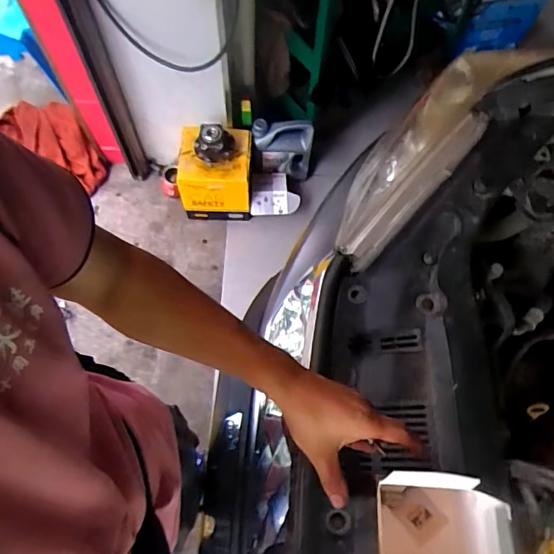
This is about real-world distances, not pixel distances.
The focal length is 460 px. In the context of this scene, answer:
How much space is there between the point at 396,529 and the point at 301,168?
1.282m

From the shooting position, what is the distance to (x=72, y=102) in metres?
1.376

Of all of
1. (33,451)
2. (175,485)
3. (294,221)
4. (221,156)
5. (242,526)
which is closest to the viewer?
(33,451)

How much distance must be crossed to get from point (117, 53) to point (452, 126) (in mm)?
845

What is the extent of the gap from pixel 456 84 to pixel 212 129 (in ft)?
2.505

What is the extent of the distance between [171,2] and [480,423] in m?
1.007

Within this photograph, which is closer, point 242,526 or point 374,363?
point 374,363

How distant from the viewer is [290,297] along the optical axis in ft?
2.614

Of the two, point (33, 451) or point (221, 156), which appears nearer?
point (33, 451)

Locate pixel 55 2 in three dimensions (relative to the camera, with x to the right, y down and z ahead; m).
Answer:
(-0.451, -0.560, 0.937)

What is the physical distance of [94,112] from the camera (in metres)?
1.326

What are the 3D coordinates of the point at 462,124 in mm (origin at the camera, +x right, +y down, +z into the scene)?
(282, -231, 699)

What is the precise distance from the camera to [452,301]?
0.599 meters

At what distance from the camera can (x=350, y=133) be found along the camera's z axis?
180.7 cm

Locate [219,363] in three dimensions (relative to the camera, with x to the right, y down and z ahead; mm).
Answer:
(-58, 87, 466)

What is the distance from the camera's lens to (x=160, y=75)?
117.0 cm

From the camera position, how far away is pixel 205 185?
1410mm

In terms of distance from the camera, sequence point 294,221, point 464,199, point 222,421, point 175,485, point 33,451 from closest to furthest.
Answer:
1. point 33,451
2. point 175,485
3. point 464,199
4. point 222,421
5. point 294,221

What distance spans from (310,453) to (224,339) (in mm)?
135

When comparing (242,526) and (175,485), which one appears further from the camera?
(242,526)

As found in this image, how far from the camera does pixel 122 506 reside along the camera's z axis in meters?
0.423

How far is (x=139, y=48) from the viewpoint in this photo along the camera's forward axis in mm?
1103

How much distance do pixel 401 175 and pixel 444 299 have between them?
214mm
